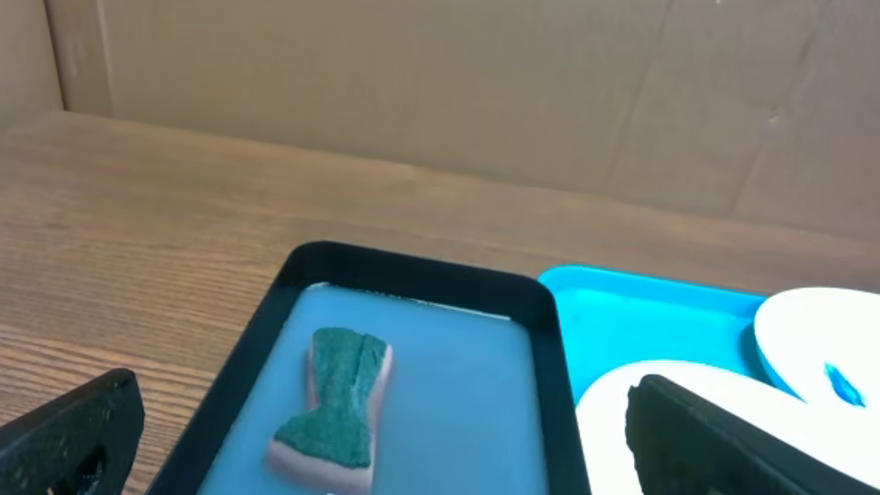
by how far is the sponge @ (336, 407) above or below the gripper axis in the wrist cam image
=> 131mm down
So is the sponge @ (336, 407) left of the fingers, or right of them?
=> left
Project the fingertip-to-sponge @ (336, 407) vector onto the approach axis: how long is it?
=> 121mm
